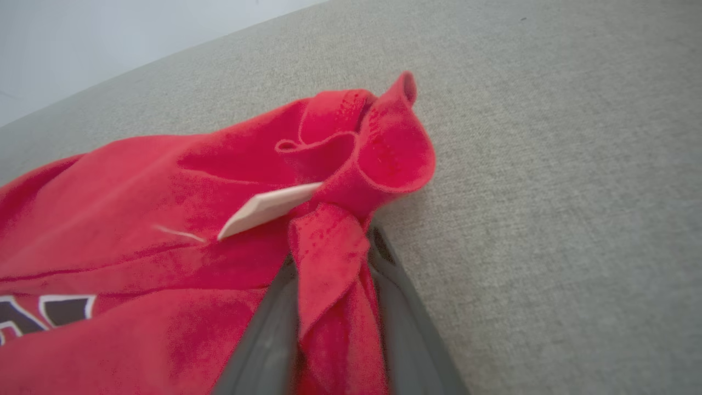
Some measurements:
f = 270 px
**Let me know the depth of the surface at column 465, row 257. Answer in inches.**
3.3

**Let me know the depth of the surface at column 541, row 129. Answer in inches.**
4.1

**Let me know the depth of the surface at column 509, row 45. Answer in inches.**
5.5

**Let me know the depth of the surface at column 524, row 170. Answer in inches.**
3.8

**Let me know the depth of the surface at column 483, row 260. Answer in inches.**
3.3

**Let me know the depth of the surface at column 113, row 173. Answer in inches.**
4.7

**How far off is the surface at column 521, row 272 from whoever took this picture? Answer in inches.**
3.1

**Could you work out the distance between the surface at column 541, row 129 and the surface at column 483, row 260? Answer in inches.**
2.4

